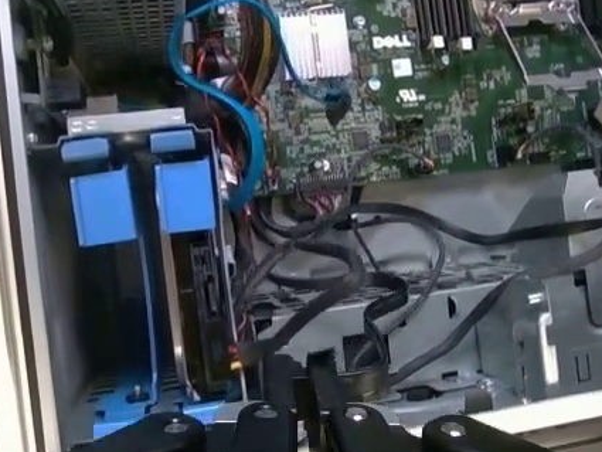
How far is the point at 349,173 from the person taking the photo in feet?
1.192

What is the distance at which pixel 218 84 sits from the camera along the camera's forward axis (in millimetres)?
307

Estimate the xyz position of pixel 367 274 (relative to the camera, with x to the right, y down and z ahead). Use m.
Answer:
(0.040, 0.029, 0.351)

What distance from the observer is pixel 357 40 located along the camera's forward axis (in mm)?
369

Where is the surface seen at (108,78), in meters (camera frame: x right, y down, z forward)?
(-0.115, -0.088, 0.324)

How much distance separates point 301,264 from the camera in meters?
0.369

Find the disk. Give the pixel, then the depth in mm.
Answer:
[189, 197], 210 mm

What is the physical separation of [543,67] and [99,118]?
32.3 centimetres

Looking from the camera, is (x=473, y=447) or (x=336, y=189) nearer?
(x=473, y=447)

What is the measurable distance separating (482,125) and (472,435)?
32.4 cm

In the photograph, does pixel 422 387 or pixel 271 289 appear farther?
pixel 271 289

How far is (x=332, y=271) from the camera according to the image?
37.6 centimetres

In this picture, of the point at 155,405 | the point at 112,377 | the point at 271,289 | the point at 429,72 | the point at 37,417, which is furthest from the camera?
the point at 429,72

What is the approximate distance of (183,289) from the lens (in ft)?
0.704

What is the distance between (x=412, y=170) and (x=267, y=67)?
0.427ft

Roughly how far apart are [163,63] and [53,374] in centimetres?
19.0

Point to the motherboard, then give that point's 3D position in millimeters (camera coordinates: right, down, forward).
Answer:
(436, 71), at (91, -104, 383)

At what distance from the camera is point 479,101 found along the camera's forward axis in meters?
0.391

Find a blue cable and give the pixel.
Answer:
(255, 146)

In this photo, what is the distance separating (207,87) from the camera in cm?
25.0
